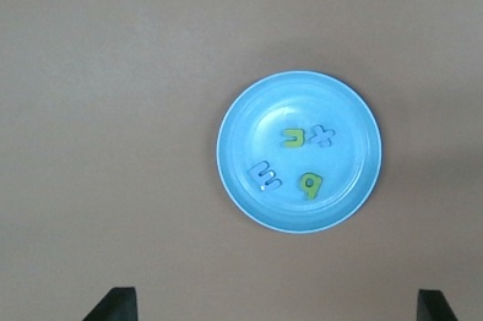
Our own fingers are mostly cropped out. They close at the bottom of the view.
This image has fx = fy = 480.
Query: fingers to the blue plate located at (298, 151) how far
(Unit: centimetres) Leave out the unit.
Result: 43.5
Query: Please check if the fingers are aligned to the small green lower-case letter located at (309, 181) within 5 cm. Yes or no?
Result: Yes
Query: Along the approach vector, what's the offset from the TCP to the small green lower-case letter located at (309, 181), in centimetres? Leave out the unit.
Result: 43.5
